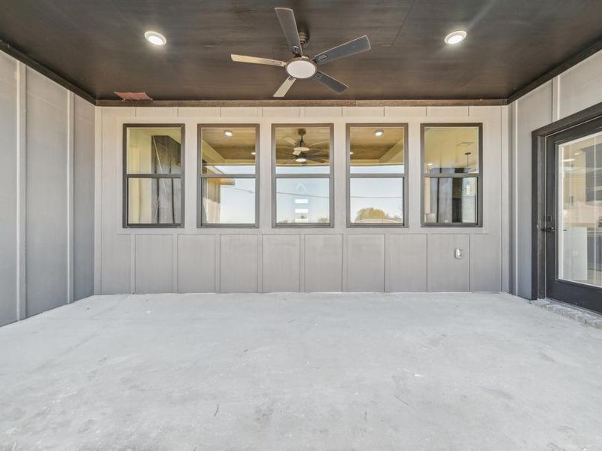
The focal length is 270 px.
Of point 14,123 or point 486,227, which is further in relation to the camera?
point 486,227

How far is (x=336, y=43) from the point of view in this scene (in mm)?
2972

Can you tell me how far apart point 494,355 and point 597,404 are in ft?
2.09

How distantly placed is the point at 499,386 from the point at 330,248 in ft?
9.05

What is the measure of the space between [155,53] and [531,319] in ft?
17.3

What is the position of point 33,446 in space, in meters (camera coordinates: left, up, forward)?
(1.35, -1.11, 1.38)

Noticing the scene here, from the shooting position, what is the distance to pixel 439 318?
126 inches

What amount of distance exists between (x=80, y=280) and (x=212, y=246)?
193 cm

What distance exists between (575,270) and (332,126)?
376 cm

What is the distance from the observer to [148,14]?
2.57 meters

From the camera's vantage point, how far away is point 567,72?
336cm

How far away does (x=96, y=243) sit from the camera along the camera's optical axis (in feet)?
14.2

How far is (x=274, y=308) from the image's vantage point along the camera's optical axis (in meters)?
3.60

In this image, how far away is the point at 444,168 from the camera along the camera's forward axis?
4.42 m

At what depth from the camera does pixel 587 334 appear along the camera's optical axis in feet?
8.93

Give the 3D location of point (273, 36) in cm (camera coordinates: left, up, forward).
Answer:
(28, 197, 286)

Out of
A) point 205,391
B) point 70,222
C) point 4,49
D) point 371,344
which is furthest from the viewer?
point 70,222

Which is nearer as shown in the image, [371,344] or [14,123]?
[371,344]

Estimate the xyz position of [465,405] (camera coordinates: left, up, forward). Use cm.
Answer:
(-100, -110, 167)

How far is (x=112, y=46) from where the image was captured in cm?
304

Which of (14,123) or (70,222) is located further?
(70,222)

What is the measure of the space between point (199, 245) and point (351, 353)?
2.98 m

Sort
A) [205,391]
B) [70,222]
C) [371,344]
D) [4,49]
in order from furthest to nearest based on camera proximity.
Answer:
1. [70,222]
2. [4,49]
3. [371,344]
4. [205,391]
